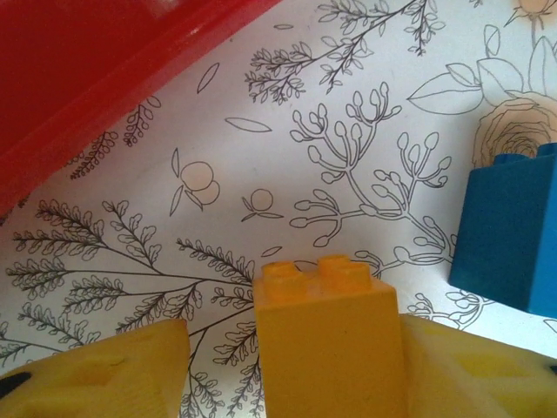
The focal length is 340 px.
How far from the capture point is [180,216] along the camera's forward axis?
101 mm

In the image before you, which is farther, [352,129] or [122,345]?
[352,129]

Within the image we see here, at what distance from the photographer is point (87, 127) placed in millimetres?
70

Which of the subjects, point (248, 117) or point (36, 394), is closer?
point (36, 394)

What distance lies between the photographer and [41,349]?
96mm

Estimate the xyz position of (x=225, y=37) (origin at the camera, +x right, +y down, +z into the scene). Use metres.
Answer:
(-0.013, -0.041, 0.080)

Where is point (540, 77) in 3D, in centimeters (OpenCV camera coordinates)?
(8.7, -4.4, 11.3)

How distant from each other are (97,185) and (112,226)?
13 millimetres

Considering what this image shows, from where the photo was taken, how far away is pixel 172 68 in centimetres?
7.4

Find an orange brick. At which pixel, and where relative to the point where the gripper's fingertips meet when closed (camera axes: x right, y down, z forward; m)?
(329,340), offset (0.008, -0.007, -0.022)

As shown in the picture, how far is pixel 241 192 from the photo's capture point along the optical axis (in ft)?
0.337

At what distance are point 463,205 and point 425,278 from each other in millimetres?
27

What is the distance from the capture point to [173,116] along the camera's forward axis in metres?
0.101

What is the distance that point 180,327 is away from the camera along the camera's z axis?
9.0 centimetres

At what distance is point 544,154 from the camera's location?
0.089 metres

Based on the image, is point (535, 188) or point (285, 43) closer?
point (535, 188)

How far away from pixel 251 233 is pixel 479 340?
2.51 inches

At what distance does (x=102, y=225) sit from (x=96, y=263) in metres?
0.011

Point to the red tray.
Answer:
(104, 78)
